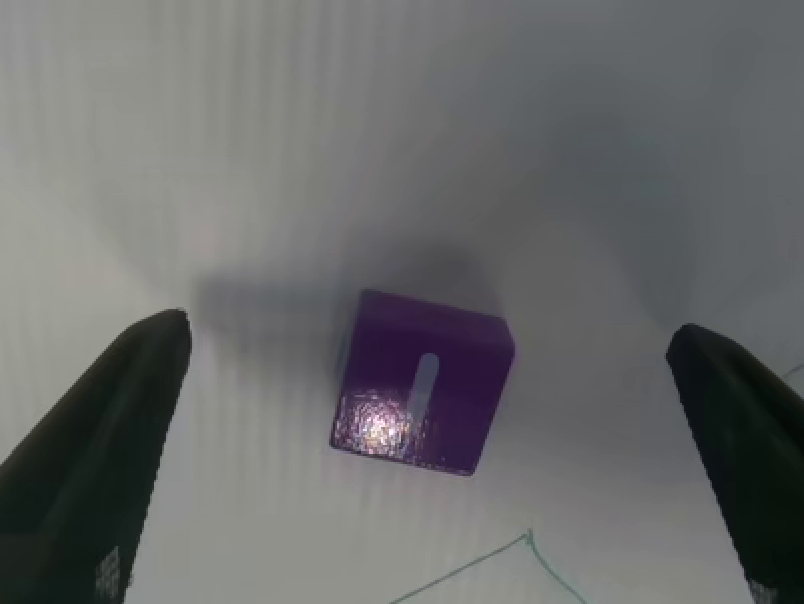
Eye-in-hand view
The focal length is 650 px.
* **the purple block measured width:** 1.1 inches
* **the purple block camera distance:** 4.6 inches
